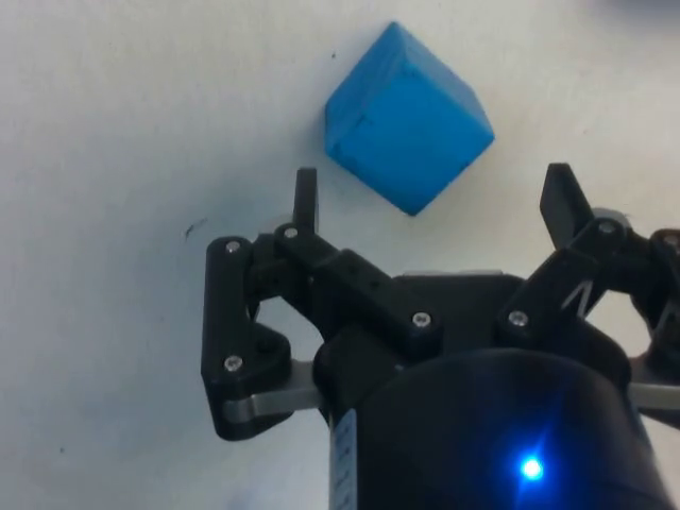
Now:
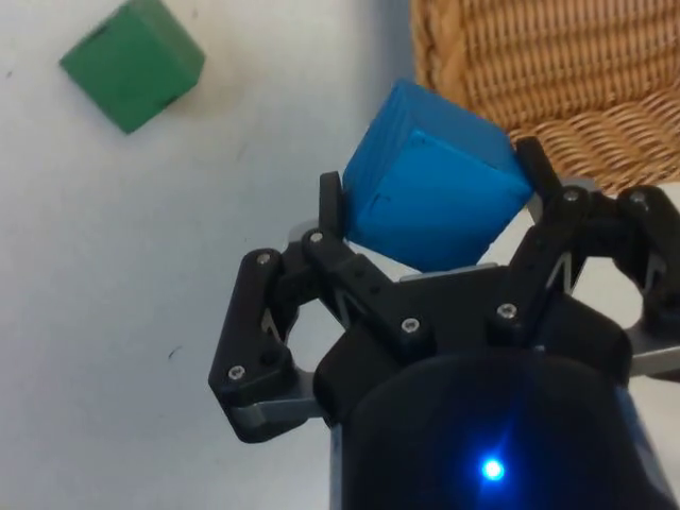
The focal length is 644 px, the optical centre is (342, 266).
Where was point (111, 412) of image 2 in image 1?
[91, 306]
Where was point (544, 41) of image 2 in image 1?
out of view
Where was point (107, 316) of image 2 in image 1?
[103, 156]
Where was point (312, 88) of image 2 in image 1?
out of view
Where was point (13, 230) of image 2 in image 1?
out of view
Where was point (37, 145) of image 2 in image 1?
out of view
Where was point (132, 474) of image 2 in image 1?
[109, 395]
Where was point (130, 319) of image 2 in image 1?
[136, 167]
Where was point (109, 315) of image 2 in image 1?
[107, 155]
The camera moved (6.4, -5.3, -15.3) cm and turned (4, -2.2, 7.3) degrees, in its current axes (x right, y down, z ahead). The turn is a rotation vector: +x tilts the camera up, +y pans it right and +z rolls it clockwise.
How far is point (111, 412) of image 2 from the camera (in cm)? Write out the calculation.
In image 1: (91, 306)
Lens distortion: small
Corrected for the turn = (91, 306) rotated by (-4, 2.2, -7.3) degrees = (127, 380)
Shift in y = 380 - 412 = -32 px
Pixels from centre = 380 - 266 = 114 px
Depth = (focal length * move down - pixels from centre * move ahead) / shift = (644 * (-5.3) - 114 * (-15.3)) / (-32) = (-3413.2 - (-1744.2)) / (-32) = -1669 / (-32) = 52.2 cm
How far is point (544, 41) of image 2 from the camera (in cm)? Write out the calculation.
In image 1: out of view, so can't triangulate
Depth by eye ≈ 37.1 cm
